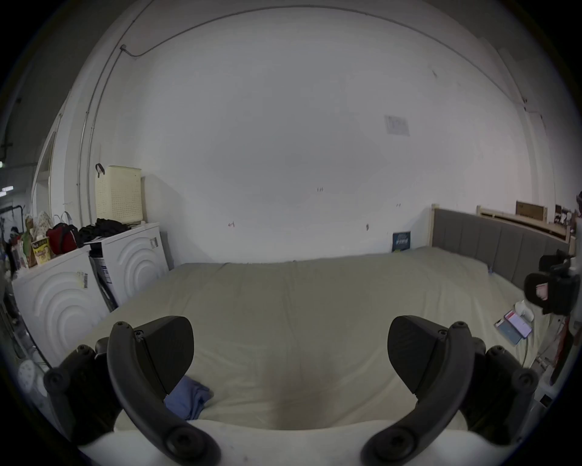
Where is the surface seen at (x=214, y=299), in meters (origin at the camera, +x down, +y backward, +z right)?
(0.271, -0.634, -0.318)

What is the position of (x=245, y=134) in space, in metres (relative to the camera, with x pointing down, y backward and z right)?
(-0.683, -1.037, -0.317)

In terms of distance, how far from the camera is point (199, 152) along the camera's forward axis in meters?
1.072

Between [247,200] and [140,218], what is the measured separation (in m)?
0.950

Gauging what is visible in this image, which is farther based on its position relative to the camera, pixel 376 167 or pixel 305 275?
pixel 376 167

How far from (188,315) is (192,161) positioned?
1.082 m

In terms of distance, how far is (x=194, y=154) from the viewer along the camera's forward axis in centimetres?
107.4

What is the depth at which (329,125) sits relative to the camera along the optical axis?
1005 millimetres

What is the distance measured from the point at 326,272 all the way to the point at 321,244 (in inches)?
18.76

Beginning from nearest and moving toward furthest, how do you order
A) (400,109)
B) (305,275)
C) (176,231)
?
(305,275), (400,109), (176,231)

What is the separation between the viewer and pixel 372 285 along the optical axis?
626 millimetres

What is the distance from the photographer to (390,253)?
863 millimetres

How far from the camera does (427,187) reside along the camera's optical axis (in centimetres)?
106.9

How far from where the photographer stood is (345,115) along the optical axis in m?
0.976

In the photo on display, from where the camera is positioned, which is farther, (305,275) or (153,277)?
(153,277)

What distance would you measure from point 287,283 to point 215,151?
3.363 feet

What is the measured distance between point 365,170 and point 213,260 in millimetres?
1342

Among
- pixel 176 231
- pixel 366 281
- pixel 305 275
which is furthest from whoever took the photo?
pixel 176 231

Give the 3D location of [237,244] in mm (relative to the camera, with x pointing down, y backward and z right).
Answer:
(83, -1253, -402)

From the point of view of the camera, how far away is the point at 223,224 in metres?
1.216

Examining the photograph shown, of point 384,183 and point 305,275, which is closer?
point 305,275

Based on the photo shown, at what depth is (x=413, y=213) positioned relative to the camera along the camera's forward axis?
1.141 m

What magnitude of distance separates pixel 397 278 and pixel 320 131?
0.993 m
